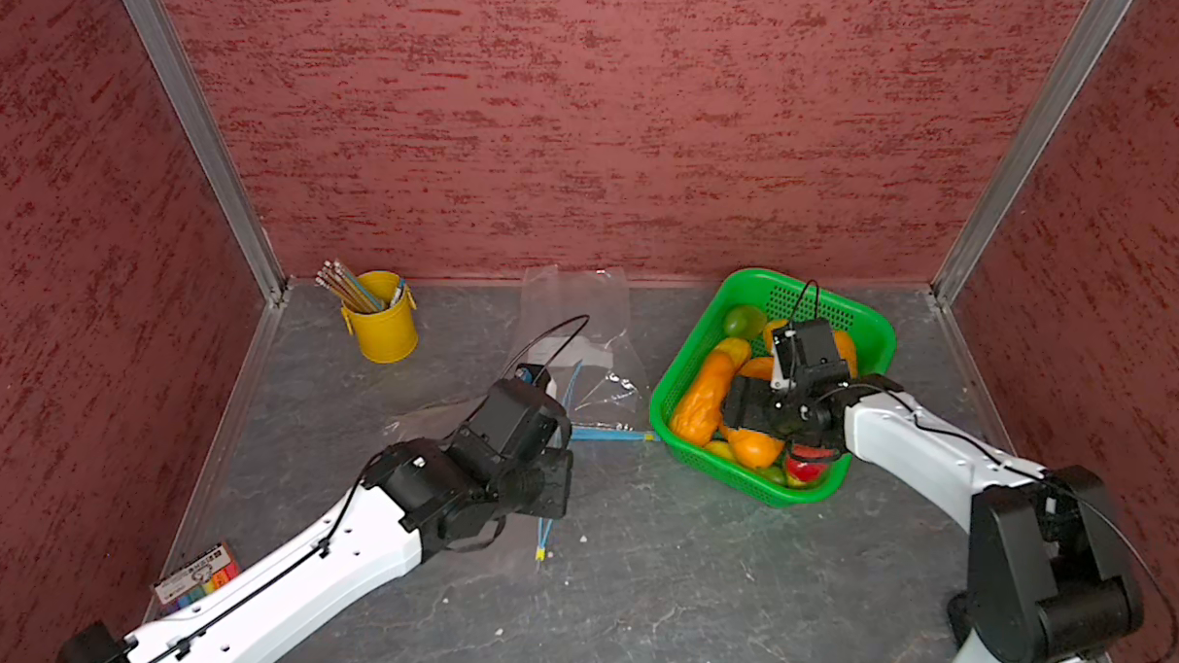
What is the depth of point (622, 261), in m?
1.224
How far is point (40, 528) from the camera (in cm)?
73.4
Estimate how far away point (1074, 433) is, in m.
0.956
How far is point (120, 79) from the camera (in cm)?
85.5
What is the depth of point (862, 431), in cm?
65.6
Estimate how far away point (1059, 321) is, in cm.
98.3
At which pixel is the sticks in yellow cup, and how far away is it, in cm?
(331, 274), 99.8 cm
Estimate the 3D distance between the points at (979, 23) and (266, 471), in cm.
113.6
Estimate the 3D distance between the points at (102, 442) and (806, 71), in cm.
100.7
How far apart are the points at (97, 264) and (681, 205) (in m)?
0.797
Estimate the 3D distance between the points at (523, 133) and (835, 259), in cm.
57.9
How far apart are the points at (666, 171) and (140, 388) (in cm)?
78.3
